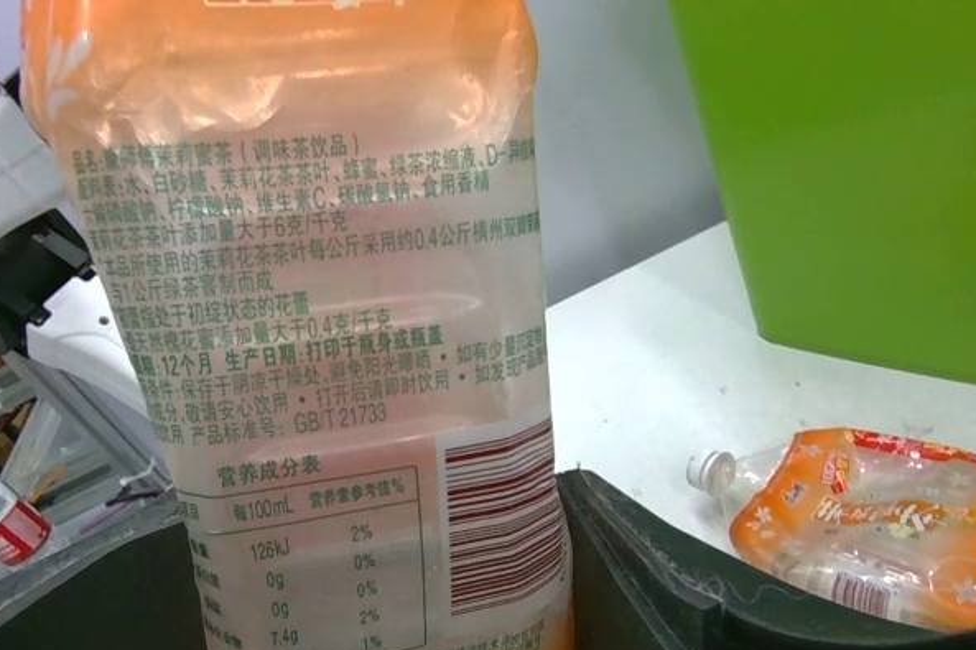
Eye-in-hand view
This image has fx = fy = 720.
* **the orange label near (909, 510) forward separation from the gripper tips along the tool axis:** 116 millimeters
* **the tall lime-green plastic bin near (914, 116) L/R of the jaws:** right
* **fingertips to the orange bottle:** 84 millimeters
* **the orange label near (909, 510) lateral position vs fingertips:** right by 271 millimeters
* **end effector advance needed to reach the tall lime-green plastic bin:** 289 millimeters
